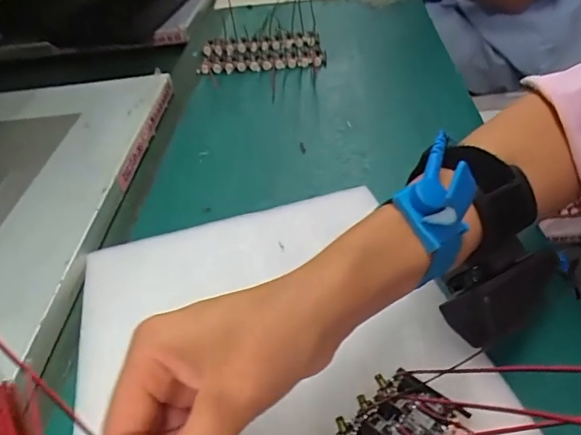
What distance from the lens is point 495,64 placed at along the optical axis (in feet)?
3.46

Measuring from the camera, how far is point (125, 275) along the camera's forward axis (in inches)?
13.87

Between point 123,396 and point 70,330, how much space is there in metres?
0.16

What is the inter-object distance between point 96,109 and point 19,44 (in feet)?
1.17

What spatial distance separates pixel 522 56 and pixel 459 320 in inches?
39.19

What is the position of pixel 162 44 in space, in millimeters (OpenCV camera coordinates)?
(-194, -264, 765)

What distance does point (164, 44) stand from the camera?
0.77m

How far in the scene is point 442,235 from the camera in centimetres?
21.8

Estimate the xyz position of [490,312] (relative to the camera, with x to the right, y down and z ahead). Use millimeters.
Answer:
(98, 46, 245)

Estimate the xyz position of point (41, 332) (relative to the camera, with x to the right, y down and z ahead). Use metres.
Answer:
(-0.154, 0.071, 0.311)

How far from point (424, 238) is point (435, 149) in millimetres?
43

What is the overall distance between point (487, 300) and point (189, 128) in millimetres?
413

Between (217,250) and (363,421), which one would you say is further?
(217,250)

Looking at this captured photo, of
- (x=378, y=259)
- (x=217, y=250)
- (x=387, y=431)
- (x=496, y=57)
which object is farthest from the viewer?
(x=496, y=57)

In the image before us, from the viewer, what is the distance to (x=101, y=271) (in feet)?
1.17

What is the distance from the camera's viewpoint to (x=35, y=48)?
77.2 cm

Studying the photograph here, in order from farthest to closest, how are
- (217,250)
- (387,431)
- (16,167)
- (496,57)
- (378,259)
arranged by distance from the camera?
(496,57) → (16,167) → (217,250) → (387,431) → (378,259)

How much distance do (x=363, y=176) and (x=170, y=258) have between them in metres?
0.18

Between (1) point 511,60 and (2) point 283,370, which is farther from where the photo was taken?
(1) point 511,60

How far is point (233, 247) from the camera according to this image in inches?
14.11

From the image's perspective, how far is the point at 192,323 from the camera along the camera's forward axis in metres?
0.19

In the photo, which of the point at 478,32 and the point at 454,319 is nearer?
the point at 454,319

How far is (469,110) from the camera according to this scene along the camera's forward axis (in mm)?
1024
